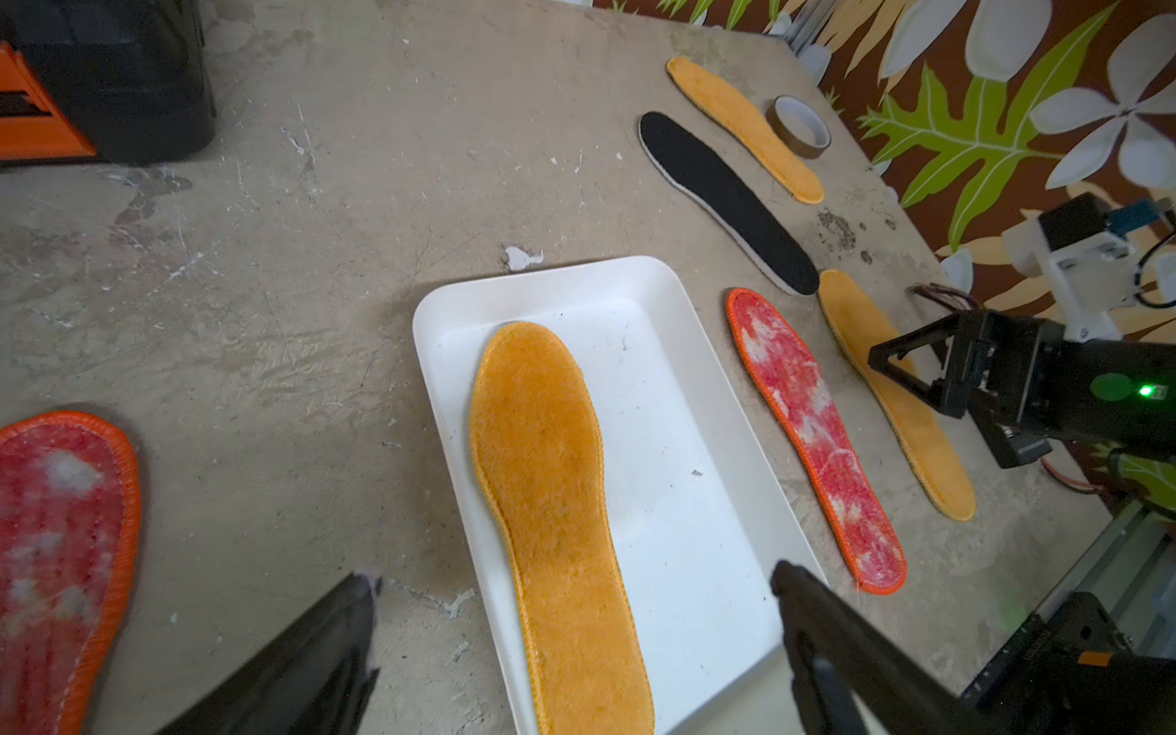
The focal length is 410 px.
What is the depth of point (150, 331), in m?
0.215
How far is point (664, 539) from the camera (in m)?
0.260
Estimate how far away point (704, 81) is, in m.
0.494
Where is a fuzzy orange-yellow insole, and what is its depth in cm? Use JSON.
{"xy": [536, 450], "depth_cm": 24.5}
